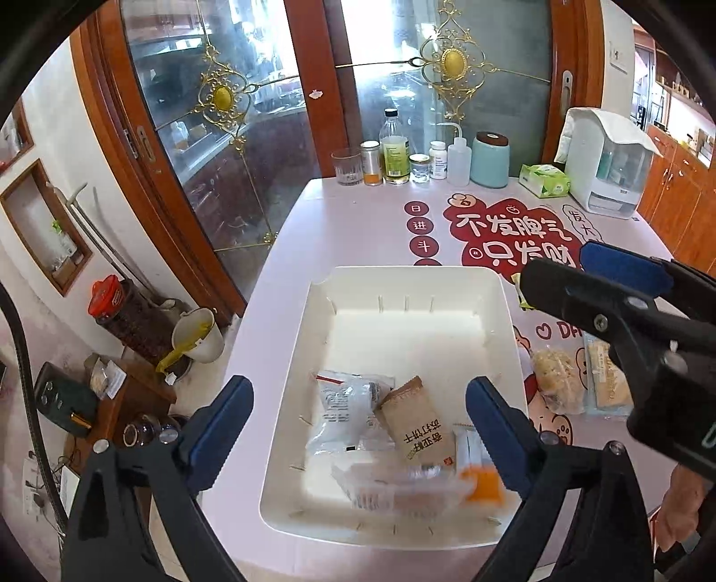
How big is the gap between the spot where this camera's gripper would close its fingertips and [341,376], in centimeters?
20.4

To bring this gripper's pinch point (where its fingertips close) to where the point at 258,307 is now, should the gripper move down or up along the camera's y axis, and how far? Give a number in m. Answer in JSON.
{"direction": "up", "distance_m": 0.028}

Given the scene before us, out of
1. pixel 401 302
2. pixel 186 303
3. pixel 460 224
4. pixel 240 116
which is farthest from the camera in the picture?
pixel 186 303

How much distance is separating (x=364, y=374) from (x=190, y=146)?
2.925 feet

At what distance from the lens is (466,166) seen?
594mm

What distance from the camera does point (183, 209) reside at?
0.86 m

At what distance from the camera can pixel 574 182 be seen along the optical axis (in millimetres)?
525

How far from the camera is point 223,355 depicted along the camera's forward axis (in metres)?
1.23

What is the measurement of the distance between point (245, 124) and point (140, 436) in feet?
3.65

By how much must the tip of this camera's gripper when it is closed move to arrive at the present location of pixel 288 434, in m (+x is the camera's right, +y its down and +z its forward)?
(-0.069, 0.100, 0.126)

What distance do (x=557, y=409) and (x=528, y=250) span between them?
316mm

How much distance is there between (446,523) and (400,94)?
839 mm

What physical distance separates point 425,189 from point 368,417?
1.833 feet

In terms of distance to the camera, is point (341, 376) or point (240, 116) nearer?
point (341, 376)

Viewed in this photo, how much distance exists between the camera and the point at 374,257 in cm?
48.8

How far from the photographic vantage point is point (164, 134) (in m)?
0.63

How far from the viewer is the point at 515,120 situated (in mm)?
548

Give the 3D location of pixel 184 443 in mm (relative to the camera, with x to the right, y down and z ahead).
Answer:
(-52, 43, 64)

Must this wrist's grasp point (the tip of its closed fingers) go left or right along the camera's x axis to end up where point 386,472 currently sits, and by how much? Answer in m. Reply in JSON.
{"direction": "right", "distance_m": 0.032}

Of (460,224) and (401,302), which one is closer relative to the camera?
(401,302)

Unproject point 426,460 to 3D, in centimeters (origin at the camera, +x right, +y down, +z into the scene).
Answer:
(7.6, 16.9, 25.6)

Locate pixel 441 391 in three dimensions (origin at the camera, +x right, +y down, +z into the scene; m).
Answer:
(0.106, 0.109, 0.320)

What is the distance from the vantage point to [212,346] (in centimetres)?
117.5

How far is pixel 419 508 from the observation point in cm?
21.9

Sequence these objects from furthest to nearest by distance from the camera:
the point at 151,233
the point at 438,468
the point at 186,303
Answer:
1. the point at 186,303
2. the point at 151,233
3. the point at 438,468

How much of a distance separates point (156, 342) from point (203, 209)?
0.66 meters

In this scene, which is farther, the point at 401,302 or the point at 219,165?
the point at 219,165
